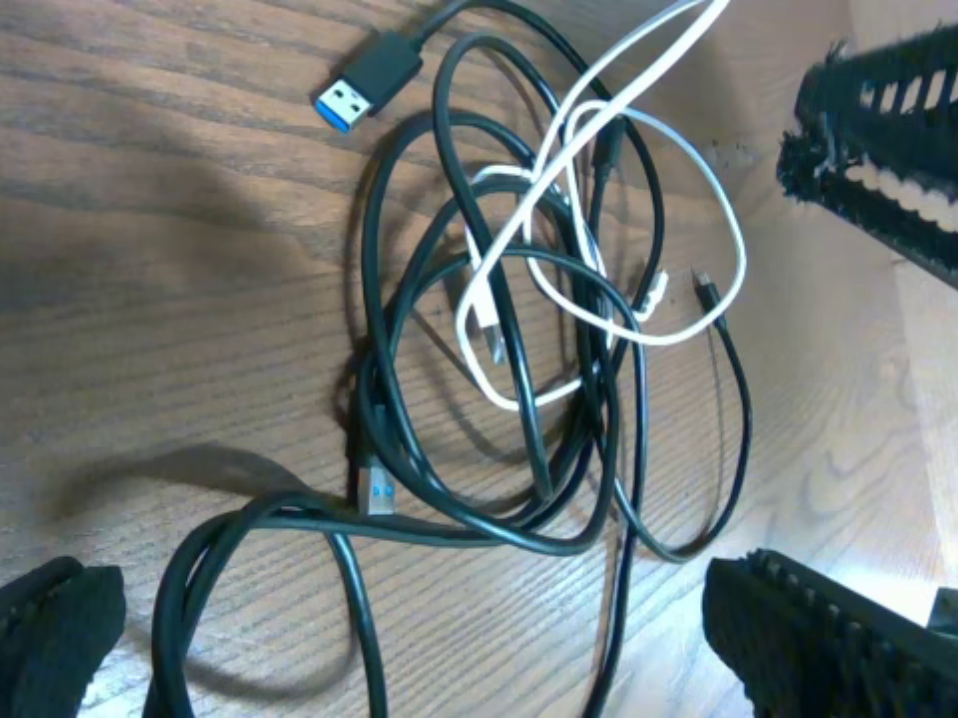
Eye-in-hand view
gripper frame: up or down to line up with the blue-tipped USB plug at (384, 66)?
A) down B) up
B) up
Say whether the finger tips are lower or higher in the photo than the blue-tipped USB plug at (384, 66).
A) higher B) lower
B) lower
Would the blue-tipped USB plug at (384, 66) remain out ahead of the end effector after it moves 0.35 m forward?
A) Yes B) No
B) No
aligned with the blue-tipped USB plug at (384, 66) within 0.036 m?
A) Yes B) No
B) No
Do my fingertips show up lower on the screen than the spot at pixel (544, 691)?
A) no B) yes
A) no
